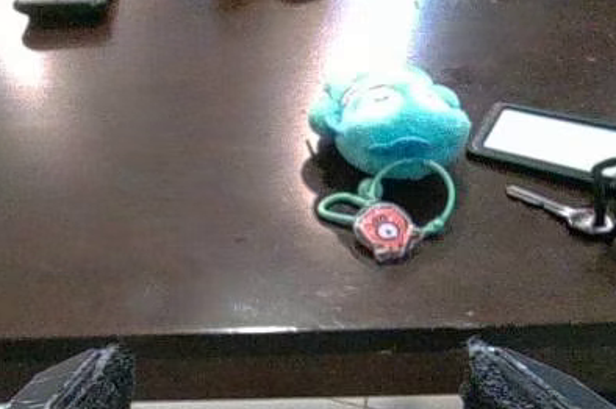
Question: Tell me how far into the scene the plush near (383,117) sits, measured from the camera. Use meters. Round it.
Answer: Around 0.32 m.

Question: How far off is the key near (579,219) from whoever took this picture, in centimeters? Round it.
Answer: About 31 cm.

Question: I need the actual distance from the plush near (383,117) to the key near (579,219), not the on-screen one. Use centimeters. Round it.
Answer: Around 11 cm, point to point.

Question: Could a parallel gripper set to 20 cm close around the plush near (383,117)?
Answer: yes

